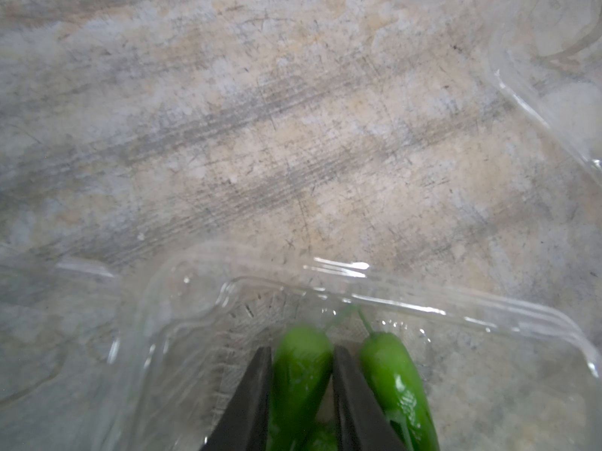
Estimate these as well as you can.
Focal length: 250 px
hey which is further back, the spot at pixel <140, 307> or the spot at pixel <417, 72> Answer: The spot at pixel <417, 72> lies farther out.
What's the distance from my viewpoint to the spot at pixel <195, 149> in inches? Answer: Roughly 4.6 inches.
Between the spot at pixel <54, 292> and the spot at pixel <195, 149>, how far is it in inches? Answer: Somewhere around 3.0 inches.
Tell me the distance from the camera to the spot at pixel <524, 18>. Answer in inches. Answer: Roughly 6.1 inches from the viewpoint.
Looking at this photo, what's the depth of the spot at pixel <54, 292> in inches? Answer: 4.0 inches, roughly.
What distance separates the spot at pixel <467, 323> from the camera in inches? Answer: Somewhere near 5.0 inches.
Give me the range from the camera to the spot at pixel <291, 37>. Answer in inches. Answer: Estimated at 5.1 inches.
